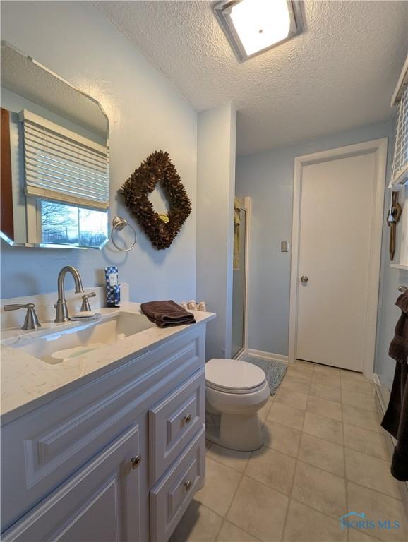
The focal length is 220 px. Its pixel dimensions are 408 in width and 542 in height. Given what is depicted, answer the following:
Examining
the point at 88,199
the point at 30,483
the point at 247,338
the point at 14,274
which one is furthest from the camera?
the point at 247,338

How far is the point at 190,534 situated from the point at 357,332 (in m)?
2.07

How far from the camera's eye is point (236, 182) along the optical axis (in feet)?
8.64

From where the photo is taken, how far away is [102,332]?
3.38 ft

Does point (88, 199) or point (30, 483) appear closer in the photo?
point (30, 483)

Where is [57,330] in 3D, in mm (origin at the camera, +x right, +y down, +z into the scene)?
(-561, 228, 857)

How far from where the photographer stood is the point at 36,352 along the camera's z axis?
791 mm

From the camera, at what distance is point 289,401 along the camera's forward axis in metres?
1.82

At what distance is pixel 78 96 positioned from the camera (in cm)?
100

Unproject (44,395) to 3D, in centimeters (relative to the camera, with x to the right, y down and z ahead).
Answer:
(-31, 24, 44)

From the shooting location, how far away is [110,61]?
3.77ft

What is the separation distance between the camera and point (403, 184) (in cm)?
149

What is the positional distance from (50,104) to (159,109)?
2.44 ft

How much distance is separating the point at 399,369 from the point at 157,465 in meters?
1.18

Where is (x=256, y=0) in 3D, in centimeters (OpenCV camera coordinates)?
(24, -125, 103)

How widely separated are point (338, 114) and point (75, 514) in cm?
267

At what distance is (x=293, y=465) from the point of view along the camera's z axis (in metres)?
1.27

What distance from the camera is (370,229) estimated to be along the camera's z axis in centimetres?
209

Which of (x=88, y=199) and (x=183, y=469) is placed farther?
(x=88, y=199)

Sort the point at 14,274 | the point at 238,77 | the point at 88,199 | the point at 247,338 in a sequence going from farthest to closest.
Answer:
the point at 247,338 → the point at 238,77 → the point at 88,199 → the point at 14,274

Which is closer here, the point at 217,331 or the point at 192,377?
the point at 192,377

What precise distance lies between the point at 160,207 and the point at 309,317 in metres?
1.91

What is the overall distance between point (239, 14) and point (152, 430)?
5.99 ft
